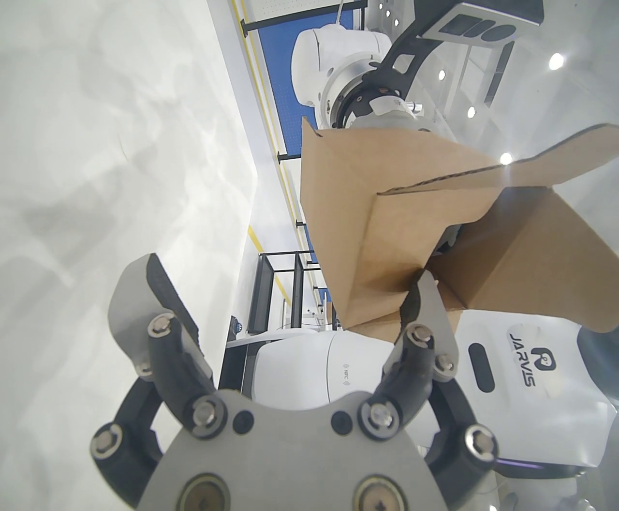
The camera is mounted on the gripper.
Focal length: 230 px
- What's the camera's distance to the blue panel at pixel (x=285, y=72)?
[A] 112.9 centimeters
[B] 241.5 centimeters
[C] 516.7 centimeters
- [B] 241.5 centimeters
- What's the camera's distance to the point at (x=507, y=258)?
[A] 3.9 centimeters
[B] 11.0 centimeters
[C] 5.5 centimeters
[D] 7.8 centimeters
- [B] 11.0 centimeters
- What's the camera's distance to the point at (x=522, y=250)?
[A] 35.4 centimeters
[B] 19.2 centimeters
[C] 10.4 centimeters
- [C] 10.4 centimeters
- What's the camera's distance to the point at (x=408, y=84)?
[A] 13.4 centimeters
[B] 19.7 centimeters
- [B] 19.7 centimeters
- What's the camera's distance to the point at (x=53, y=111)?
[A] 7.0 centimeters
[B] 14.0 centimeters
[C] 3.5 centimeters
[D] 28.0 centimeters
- [B] 14.0 centimeters
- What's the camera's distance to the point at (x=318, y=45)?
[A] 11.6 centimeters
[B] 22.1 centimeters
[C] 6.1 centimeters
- [B] 22.1 centimeters
